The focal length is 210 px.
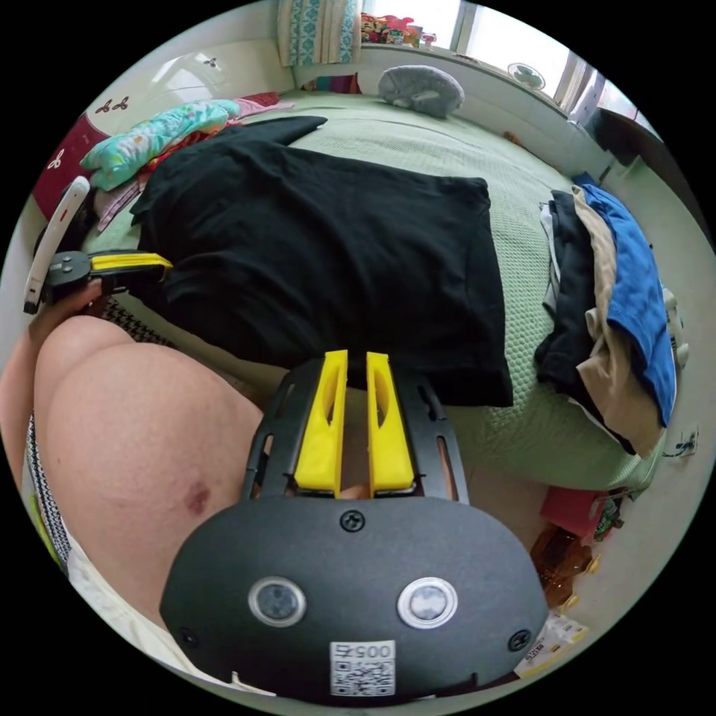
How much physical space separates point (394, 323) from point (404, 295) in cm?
2.8

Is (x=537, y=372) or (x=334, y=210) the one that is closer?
(x=537, y=372)

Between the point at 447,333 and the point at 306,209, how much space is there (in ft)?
0.696

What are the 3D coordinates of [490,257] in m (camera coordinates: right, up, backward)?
(0.143, 0.116, -0.187)

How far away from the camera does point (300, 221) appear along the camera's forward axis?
0.652 ft

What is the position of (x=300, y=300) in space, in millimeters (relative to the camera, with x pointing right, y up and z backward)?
(-56, 58, -186)

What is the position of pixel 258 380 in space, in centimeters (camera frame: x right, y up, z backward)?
(-14.1, -2.4, -26.6)

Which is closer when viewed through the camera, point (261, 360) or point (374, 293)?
point (374, 293)

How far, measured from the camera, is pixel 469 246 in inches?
7.58

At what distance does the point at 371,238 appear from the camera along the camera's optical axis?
0.644ft

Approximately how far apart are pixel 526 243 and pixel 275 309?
1.171 feet

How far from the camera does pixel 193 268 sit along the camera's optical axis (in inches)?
7.53

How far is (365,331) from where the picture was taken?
186mm

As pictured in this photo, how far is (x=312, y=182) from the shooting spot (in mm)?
222

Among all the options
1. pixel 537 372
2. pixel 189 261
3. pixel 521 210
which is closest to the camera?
pixel 537 372

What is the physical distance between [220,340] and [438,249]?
0.868 ft

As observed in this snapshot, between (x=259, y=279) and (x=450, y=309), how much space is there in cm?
19.1

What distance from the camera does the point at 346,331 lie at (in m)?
0.187

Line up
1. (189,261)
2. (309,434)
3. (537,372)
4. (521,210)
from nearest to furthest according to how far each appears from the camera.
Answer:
(309,434), (537,372), (189,261), (521,210)

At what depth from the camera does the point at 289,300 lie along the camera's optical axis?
187 millimetres

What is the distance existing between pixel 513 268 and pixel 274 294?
0.285m

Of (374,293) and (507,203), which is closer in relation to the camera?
(374,293)

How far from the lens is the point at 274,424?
0.075 m
